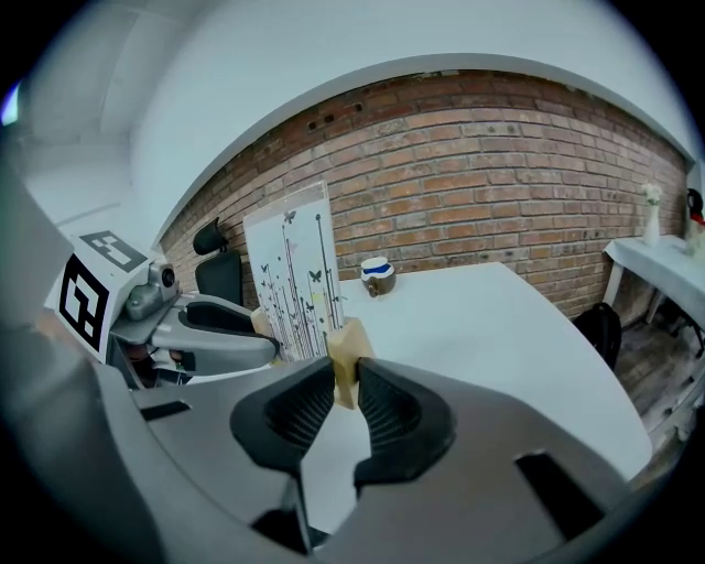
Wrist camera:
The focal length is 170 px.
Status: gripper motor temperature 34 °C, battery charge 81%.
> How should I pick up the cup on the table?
Gently, by its handle or sides, keeping it upright.
> Estimate the camera's range to the point at (296, 277). [m]
0.108
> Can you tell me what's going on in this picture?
Two grippers are at a white table, near an upright white board decorated with butterflies and thin stems, with a cup behind it and a brick wall in the background.
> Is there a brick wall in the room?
Yes, a brick wall runs along behind the table.
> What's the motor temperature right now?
34 °C
